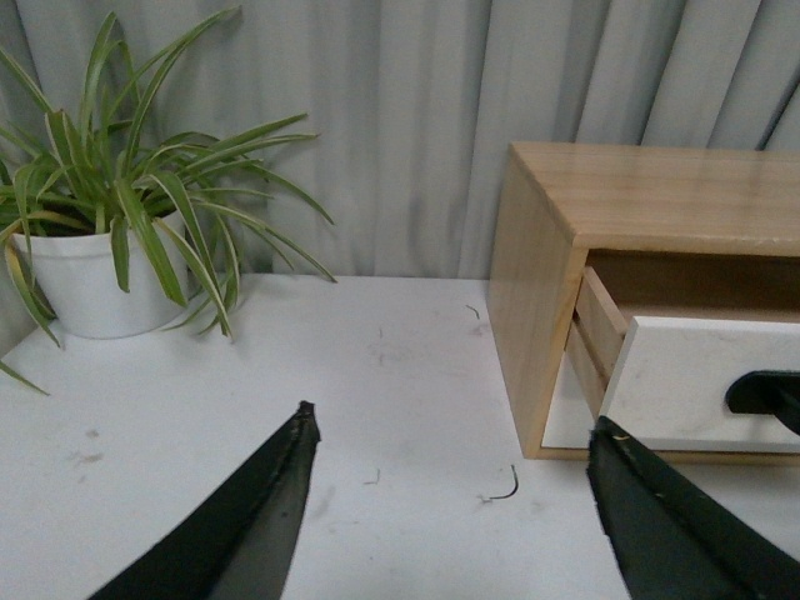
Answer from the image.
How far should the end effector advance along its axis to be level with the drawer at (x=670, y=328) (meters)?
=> 0.130
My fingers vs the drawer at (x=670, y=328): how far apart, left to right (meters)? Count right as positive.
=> 0.126
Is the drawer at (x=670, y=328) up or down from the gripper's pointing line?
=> down
